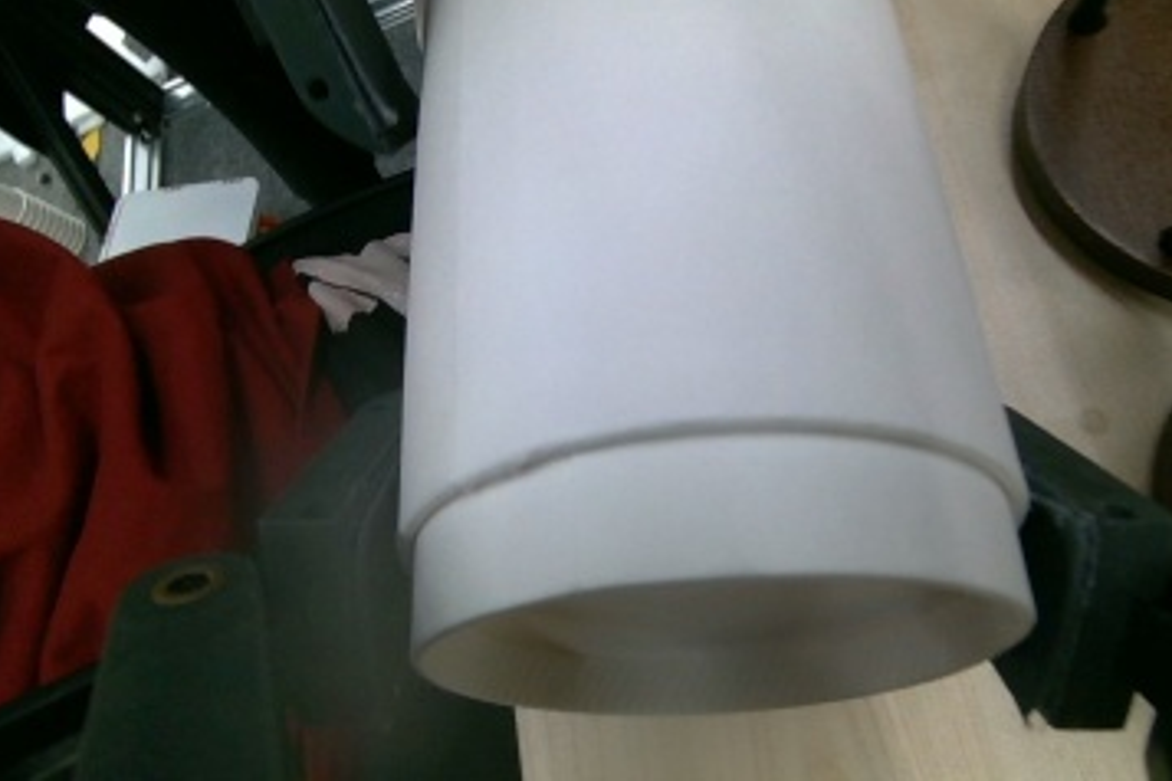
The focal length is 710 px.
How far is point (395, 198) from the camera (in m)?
0.416
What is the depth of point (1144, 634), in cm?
6.4
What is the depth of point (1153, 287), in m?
0.164
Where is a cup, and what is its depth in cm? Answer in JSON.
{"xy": [674, 323], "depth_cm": 5.3}
